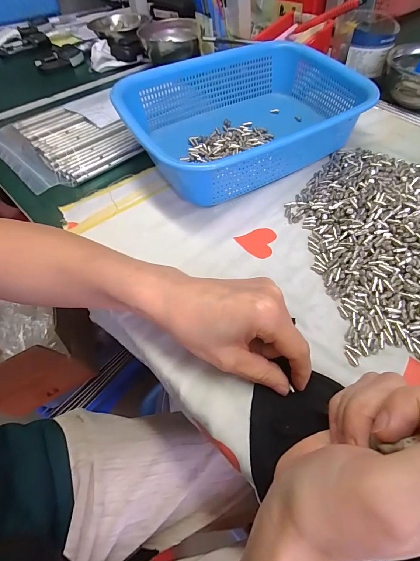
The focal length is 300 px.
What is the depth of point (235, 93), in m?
0.340
